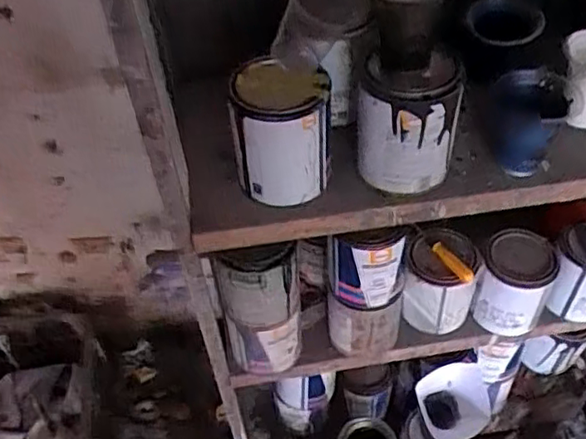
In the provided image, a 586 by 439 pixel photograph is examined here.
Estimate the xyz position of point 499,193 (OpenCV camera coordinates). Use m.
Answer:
(0.244, -0.030, 0.734)

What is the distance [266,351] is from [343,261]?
0.193 m

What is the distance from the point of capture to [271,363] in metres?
0.934

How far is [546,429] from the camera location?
52.29 inches

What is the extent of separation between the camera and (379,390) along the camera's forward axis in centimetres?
119.1

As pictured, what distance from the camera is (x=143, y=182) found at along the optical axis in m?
1.043

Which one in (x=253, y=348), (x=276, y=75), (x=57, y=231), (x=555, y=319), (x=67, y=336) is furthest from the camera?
(x=67, y=336)

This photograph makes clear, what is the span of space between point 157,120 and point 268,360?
0.471 metres

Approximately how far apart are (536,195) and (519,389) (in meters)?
0.674

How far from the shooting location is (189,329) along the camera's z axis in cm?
149.0

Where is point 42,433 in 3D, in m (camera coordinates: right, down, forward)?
(-0.501, 0.430, 1.255)

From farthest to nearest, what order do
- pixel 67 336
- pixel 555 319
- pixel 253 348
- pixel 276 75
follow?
pixel 67 336, pixel 555 319, pixel 253 348, pixel 276 75

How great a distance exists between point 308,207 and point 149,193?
1.445ft

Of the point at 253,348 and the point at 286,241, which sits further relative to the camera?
the point at 253,348

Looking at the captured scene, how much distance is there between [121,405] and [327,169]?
91.6 cm

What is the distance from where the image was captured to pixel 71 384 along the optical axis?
128.8cm

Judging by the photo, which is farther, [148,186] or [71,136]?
[148,186]

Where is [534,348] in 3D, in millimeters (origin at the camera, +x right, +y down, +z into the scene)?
(431, 231, 1105)

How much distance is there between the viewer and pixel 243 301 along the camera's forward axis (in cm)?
80.4

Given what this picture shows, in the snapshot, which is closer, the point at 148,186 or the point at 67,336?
the point at 148,186

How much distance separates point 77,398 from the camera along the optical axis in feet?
4.264

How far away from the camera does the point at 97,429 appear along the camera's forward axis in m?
1.347

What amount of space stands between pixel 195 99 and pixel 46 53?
195mm
